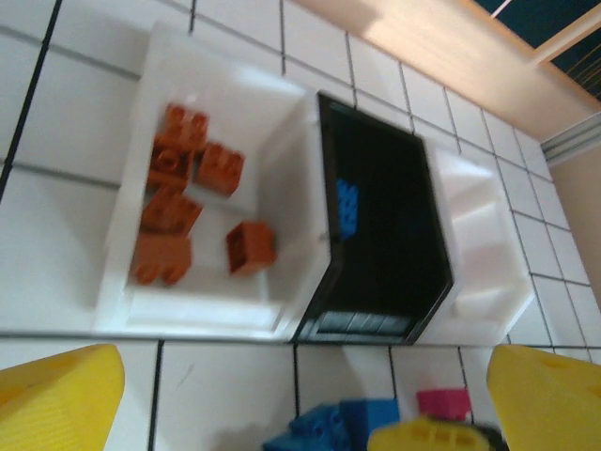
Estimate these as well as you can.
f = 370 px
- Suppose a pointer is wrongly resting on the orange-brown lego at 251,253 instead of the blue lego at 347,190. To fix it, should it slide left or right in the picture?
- Right.
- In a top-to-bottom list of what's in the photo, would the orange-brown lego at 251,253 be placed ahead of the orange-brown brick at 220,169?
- No.
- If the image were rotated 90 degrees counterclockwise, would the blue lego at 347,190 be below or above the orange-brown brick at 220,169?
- Above.
